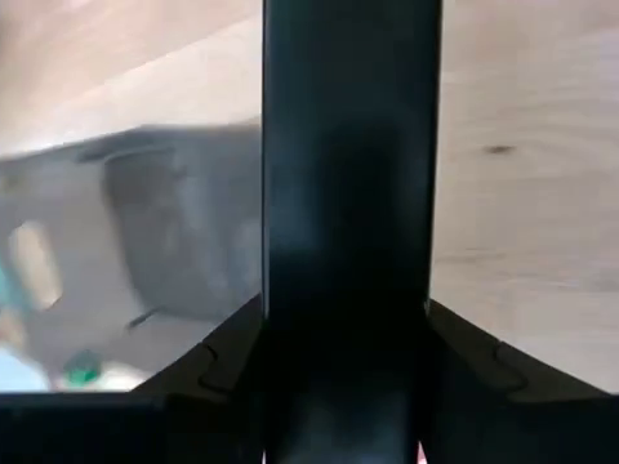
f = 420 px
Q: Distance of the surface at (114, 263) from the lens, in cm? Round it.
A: 31 cm.
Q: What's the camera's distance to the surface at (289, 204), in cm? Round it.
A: 7 cm.
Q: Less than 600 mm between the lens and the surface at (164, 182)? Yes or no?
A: Yes.
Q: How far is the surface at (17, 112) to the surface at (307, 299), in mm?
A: 389 mm.
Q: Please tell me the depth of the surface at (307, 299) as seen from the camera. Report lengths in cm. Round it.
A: 8 cm.
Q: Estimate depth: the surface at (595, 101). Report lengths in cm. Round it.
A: 15 cm.
